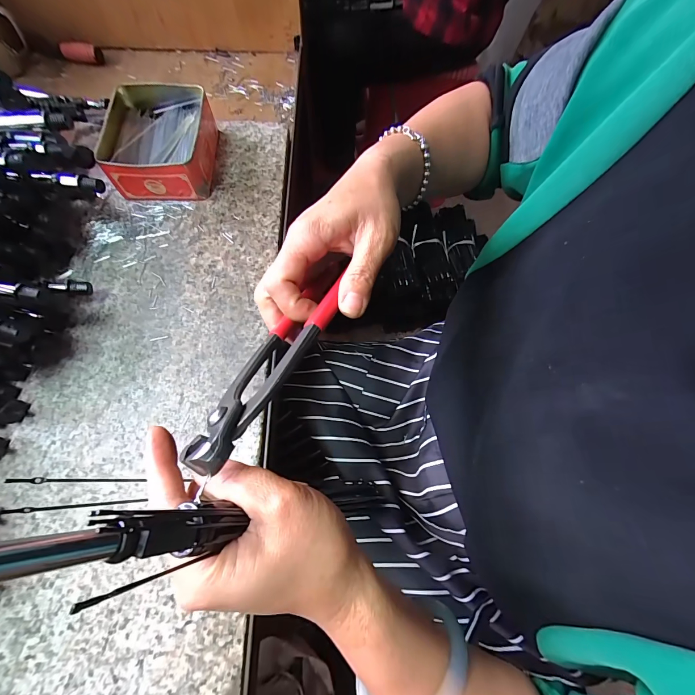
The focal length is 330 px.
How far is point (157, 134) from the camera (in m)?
0.339
